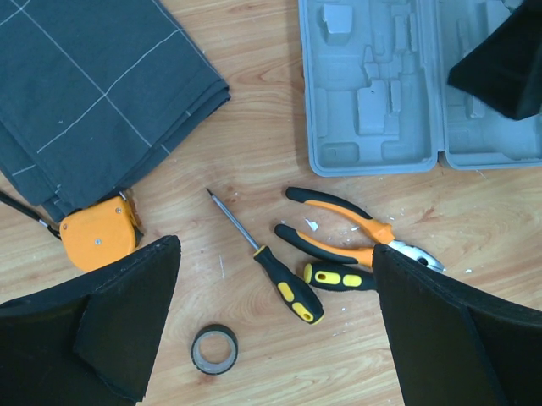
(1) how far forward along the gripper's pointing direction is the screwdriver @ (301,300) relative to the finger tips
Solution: about 4.1cm
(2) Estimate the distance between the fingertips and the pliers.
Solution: about 18.0cm
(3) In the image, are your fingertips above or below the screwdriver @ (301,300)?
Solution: above
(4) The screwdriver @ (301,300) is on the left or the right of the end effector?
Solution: right
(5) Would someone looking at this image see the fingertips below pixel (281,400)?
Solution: no
